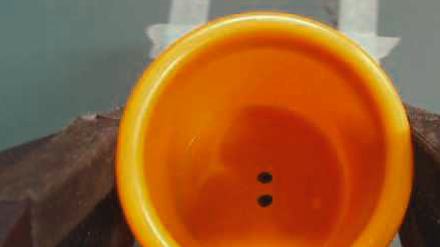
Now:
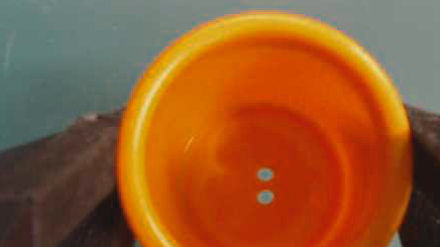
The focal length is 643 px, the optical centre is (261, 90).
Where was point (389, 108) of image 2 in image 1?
moved
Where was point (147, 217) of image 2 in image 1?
moved
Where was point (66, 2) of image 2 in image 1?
out of view
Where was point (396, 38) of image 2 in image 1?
out of view
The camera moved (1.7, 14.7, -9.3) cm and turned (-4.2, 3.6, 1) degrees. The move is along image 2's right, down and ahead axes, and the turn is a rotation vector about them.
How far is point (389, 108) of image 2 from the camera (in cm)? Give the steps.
Same point in image 1: it moved, so can't triangulate
Depth ≈ 12.4 cm
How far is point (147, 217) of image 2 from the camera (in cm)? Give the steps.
Same point in image 1: it moved, so can't triangulate
Depth ≈ 11.5 cm
